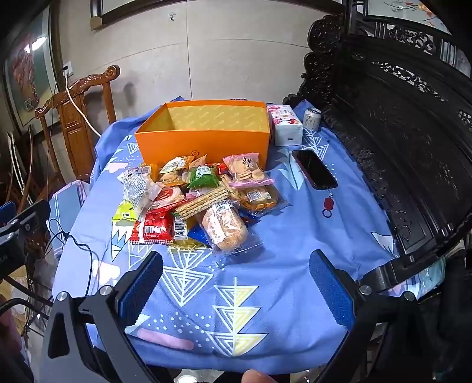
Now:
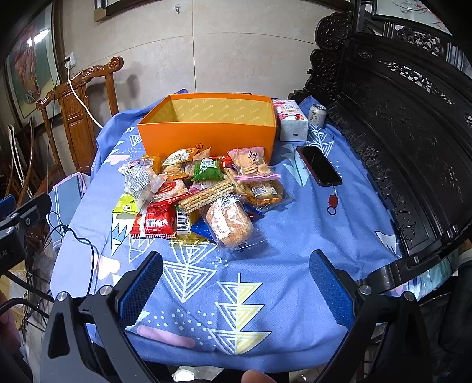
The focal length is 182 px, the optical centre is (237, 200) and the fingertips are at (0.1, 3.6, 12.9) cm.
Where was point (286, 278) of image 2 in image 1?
[281, 281]
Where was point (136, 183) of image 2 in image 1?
[134, 191]
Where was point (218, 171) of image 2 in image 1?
[213, 178]
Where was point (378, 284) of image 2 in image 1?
[374, 284]
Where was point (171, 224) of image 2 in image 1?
[169, 230]
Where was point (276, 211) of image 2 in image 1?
[271, 215]
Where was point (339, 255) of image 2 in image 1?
[335, 257]
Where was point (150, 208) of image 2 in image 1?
[149, 215]
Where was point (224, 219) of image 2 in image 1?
[219, 225]
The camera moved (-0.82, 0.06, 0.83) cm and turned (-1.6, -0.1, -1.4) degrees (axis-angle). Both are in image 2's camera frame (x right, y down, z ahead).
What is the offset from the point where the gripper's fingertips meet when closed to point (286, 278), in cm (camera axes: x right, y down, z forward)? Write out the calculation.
Match in image 1: (281, 281)
Lens distortion: small
Corrected for the turn = (281, 281) rotated by (1.6, 0.1, 1.4) degrees = (279, 276)
Shift in x = 279 − 286 = -7 px, too small to triangulate
Depth by eye ≈ 27.3 cm
Right of the camera ≈ 8.1 cm
Down from the camera ≈ 12.9 cm
Offset = (right, down, depth) − fingertips = (8.1, 12.9, 27.3) − (0.1, 3.6, 12.9) = (8.0, 9.3, 14.4) cm
If I closed now, would that point be between the fingertips? no
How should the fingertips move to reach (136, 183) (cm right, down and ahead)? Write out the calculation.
Match in image 1: (134, 191)
Lens distortion: too large to triangulate
Depth by eye ≈ 30.1 cm
Right of the camera ≈ -18.7 cm
Down from the camera ≈ -3.1 cm
Offset = (right, down, depth) − fingertips = (-18.7, -3.1, 30.1) − (0.1, 3.6, 12.9) = (-18.8, -6.7, 17.2) cm
If I closed now, would that point be between the fingertips? no
